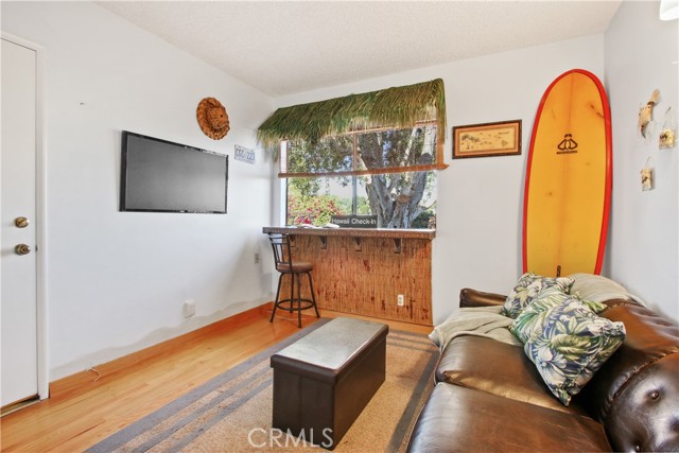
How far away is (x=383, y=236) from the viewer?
319 centimetres

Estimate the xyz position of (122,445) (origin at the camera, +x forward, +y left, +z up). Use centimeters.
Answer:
(160, 109, -110)

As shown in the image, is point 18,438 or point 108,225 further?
point 108,225

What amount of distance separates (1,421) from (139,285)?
1.06 meters

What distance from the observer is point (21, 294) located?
6.31 feet

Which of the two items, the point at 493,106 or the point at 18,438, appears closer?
the point at 18,438

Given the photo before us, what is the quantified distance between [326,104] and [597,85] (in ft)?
8.20

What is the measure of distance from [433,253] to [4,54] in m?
3.48

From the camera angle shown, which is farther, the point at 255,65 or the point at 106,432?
the point at 255,65

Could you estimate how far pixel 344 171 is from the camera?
3678mm

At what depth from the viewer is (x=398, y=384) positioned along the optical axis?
2.20m

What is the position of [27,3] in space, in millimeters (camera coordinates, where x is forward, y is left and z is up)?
(1946, 1909, 1361)

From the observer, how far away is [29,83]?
196 centimetres

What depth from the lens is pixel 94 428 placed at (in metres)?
1.75

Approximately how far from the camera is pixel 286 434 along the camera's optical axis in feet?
5.54

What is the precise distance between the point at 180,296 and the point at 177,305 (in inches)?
3.1

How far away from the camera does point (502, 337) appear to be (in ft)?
6.23

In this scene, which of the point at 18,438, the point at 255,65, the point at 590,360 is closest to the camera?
the point at 590,360

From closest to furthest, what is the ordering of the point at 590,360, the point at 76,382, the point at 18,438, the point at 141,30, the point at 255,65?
the point at 590,360, the point at 18,438, the point at 76,382, the point at 141,30, the point at 255,65

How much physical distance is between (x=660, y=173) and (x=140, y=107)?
3506 millimetres

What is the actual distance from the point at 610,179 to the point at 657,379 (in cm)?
204

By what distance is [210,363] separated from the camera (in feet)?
8.36

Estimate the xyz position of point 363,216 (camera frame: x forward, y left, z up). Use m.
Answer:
(3.56, -0.27, 0.11)
